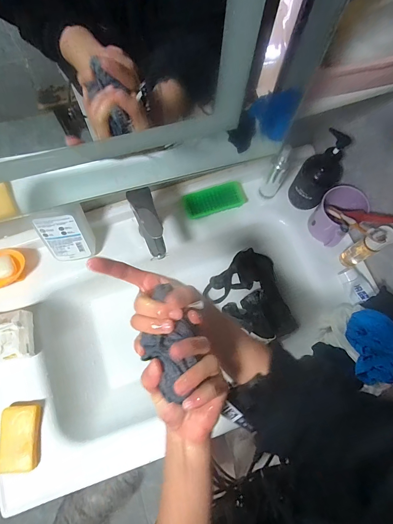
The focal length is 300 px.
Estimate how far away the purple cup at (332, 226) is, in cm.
60.6
